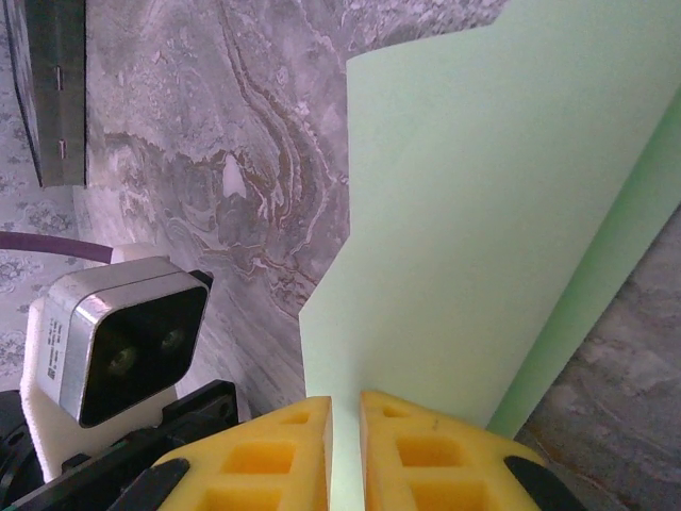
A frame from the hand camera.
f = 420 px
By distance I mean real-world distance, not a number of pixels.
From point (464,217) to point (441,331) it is 2.7 cm.
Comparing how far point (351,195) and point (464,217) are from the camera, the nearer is point (464,217).
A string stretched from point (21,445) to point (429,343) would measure 17.3 cm.
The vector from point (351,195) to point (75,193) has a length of 56.8 cm.
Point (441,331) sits 9.5 cm from the camera.
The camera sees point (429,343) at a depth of 9.8 cm.
